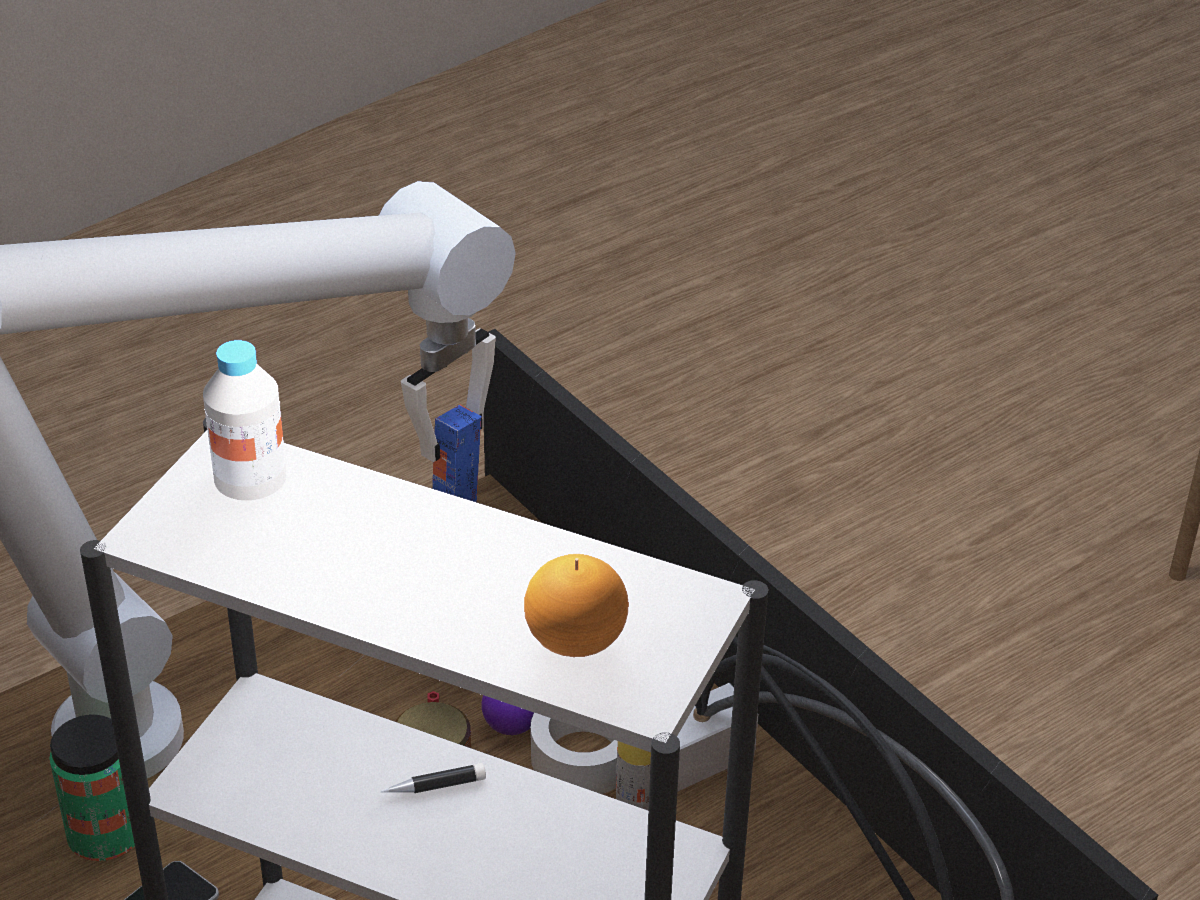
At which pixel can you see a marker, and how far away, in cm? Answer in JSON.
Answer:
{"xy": [440, 779], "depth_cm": 187.6}

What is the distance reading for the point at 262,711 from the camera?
195.4 centimetres

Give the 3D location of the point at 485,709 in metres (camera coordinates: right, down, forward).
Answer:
(-0.125, 0.283, 2.331)

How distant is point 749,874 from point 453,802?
0.461 meters

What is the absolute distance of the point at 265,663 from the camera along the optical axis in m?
2.439

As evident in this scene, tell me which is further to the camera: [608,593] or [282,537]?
[282,537]

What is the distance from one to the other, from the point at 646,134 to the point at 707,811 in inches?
102.42

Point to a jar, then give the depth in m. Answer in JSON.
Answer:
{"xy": [91, 788], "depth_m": 2.136}

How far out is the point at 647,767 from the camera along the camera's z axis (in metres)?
2.212

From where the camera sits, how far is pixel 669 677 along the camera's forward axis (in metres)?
1.581

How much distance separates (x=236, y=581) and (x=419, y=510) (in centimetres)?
16.1

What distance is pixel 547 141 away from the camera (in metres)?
4.618

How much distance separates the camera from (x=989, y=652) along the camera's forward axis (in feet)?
11.210

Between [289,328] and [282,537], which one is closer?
[282,537]

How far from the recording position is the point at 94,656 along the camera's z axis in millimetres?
2166

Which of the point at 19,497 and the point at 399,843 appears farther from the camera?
the point at 19,497

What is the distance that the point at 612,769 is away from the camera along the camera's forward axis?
7.471 feet

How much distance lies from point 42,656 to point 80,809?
1.274m

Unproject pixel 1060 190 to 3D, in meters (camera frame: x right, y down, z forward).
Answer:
(0.970, -0.547, 4.496)
